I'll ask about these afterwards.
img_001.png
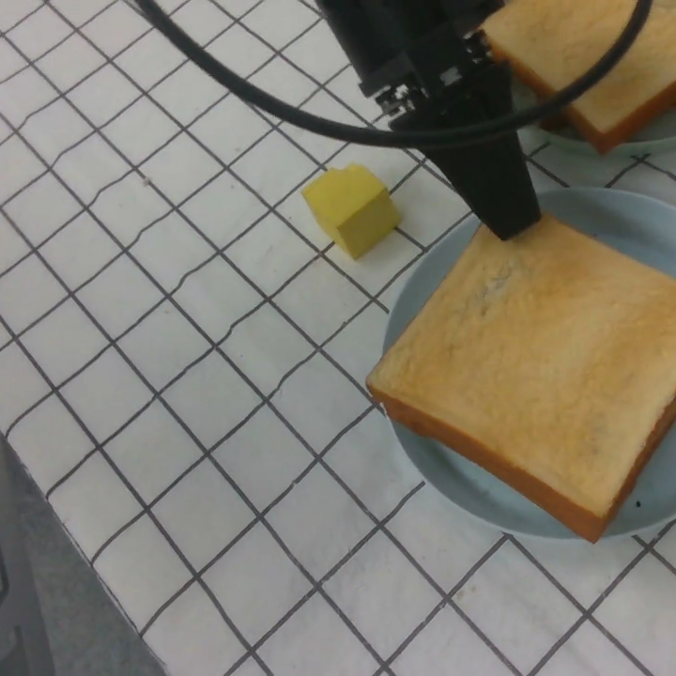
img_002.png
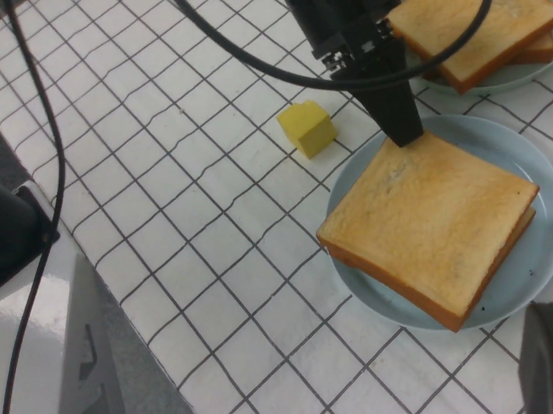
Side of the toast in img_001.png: right.
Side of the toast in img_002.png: right.
